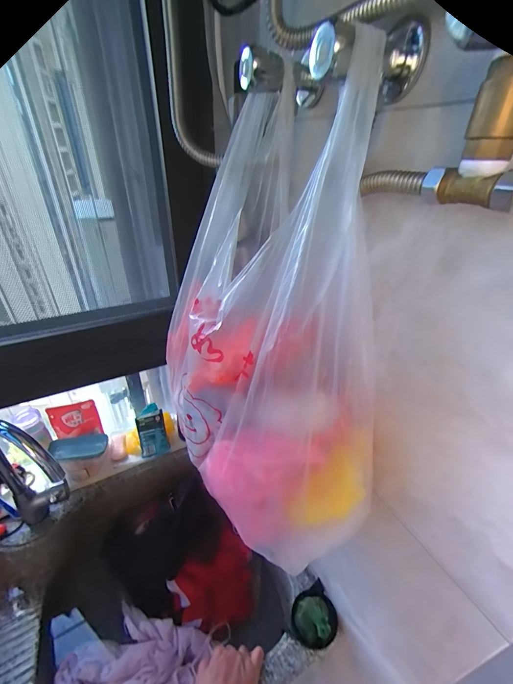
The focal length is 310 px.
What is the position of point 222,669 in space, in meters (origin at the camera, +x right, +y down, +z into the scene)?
(-0.054, 0.516, 0.482)

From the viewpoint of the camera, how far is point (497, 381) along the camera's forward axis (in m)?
0.230

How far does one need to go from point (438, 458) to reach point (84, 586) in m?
0.963

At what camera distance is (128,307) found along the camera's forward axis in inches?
27.34

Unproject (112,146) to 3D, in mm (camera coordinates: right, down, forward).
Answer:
(-171, -233, 363)

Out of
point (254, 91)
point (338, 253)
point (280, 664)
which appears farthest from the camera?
point (280, 664)

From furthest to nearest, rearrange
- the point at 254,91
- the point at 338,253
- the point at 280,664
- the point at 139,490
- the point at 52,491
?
the point at 139,490 → the point at 52,491 → the point at 280,664 → the point at 254,91 → the point at 338,253

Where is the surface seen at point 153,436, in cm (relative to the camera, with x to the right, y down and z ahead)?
(-28.2, 26.0, 84.1)

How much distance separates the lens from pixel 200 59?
400 mm

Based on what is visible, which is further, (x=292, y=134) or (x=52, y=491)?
(x=52, y=491)

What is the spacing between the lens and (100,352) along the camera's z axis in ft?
2.235

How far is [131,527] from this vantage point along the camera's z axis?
81.5cm

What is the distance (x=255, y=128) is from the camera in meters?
0.329

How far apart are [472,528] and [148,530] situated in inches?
30.76

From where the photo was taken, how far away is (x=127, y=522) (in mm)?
816

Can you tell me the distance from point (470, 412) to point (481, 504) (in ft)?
0.276

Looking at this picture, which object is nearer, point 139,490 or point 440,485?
point 440,485

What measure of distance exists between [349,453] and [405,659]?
0.375 metres

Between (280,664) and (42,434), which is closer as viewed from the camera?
(280,664)

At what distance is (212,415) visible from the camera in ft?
1.079

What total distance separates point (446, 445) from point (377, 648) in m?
0.422

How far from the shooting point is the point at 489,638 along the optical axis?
0.293 metres

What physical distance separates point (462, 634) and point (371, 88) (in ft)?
1.709
